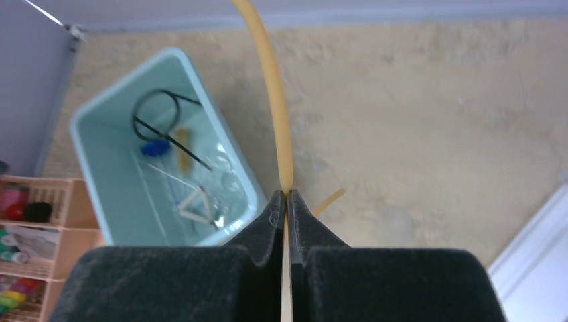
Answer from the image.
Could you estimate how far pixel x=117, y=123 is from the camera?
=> 48.7 centimeters
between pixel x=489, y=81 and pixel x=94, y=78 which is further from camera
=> pixel x=94, y=78
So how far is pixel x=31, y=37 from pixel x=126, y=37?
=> 21.1 centimeters
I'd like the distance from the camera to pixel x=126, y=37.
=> 65.3 centimeters
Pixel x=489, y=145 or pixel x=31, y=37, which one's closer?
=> pixel x=489, y=145
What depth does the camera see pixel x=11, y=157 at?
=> 62.6 centimeters
